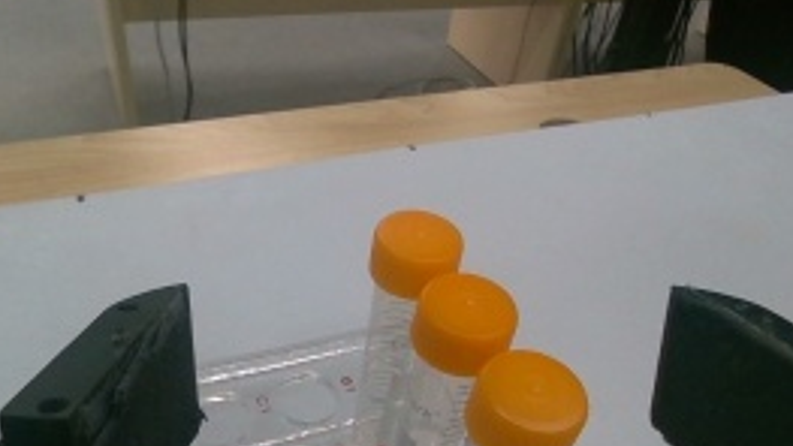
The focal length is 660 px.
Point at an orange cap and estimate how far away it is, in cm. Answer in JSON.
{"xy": [529, 402], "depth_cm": 11.6}
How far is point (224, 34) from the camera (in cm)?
222.6
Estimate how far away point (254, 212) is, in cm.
35.2
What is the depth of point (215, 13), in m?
1.410
